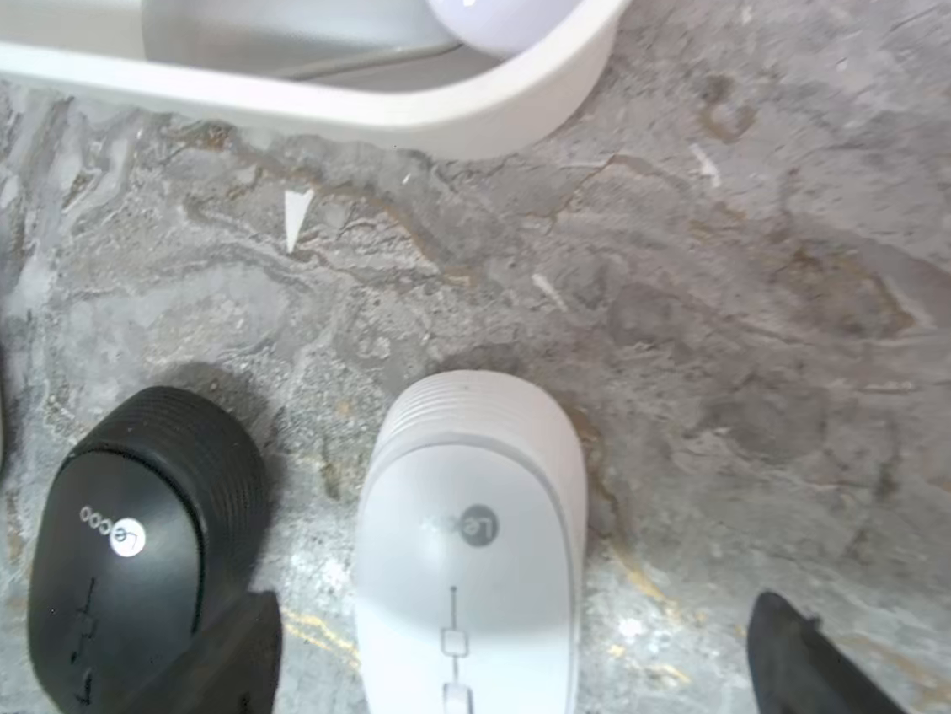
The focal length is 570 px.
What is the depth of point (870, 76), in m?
0.155
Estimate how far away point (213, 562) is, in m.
0.154
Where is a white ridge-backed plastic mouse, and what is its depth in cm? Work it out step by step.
Position in the image: (472, 502)
Endpoints: (353, 572), (582, 585)
Apparent size = √((582 − 353)² + (585 − 572)²) = 229 px
Physical size ≈ 5.7 cm
Distance = focal length × physical size / apparent size = 570 × 5.7 / 229 = 14.2 cm
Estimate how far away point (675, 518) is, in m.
0.157
